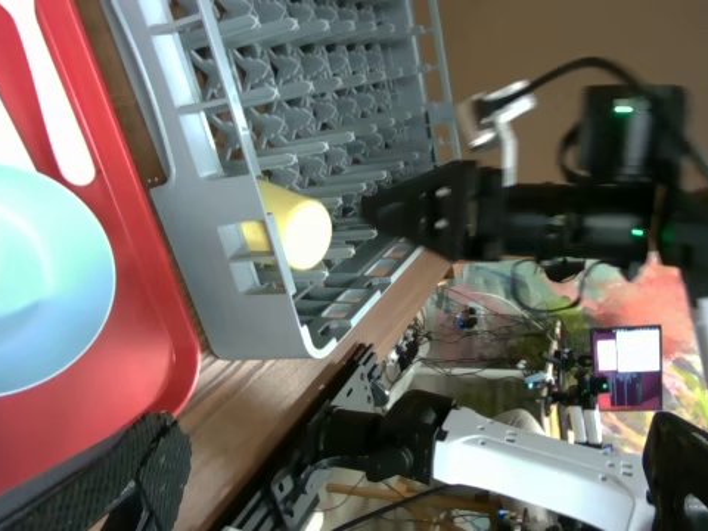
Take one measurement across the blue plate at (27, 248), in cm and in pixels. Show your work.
Actual size ≈ 11.7 cm
Opposite edges: (29, 171), (29, 387)
Size in the image = 387 - 171 = 216 px
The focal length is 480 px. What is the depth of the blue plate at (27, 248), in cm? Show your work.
Distance = focal length · actual size / size in the image = 480 · 11.7 / 216 = 26.0 cm
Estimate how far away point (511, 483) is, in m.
0.43
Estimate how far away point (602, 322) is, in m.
2.61
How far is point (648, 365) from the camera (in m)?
2.43
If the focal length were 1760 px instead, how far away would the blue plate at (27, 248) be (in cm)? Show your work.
Distance = focal length · actual size / size in the image = 1760 · 11.7 / 216 = 95.3 cm
